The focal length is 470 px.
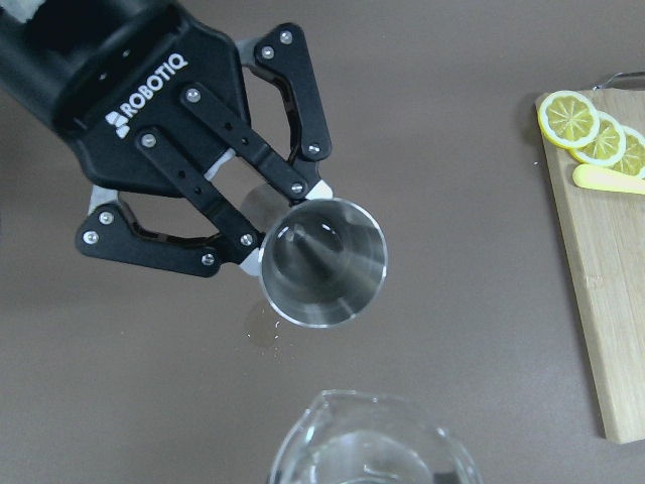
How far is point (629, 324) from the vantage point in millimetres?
426

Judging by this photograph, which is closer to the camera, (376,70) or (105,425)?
(105,425)

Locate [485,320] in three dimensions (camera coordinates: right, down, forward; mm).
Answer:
(147, 73, 425)

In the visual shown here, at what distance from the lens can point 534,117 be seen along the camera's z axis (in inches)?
18.32

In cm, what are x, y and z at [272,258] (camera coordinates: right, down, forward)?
(-2.0, 0.7, 18.5)

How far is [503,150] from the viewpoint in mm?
455

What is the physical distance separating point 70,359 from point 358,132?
0.31 meters

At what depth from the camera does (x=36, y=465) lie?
357mm

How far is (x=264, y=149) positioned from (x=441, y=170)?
10.98 inches

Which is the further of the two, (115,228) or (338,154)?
(338,154)

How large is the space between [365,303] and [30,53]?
14.9 centimetres

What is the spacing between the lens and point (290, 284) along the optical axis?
189 mm

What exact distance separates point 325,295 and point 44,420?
304 mm

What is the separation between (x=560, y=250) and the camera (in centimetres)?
44.6

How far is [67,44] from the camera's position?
16.4 cm

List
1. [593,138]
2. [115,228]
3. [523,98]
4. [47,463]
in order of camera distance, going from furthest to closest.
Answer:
[523,98] → [593,138] → [47,463] → [115,228]

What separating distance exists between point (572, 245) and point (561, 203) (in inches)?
1.63

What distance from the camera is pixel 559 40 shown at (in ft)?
1.59

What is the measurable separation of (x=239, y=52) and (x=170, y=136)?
4.8cm

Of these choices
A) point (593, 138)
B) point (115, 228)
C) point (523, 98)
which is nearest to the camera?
point (115, 228)

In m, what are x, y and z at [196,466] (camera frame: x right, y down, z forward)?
(-0.102, 0.181, 0.372)

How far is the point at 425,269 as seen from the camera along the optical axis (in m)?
0.42

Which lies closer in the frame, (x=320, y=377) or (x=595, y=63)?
(x=320, y=377)
